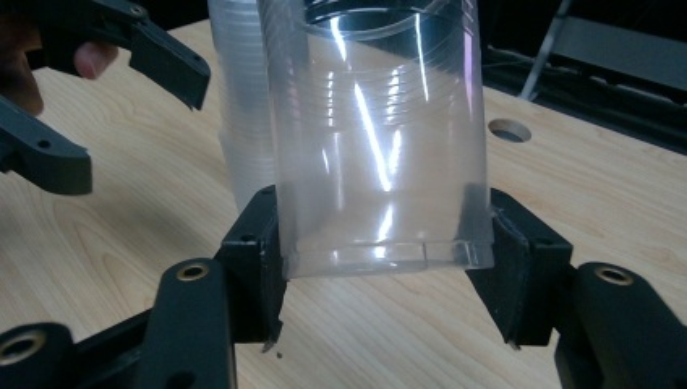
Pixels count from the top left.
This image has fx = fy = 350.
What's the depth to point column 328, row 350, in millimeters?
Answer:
227
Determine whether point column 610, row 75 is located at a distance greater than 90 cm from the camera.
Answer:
yes
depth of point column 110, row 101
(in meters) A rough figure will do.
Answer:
0.43
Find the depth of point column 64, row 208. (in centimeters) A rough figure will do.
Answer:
30
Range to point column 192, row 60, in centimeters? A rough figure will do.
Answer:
16
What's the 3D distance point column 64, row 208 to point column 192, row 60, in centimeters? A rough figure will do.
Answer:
24
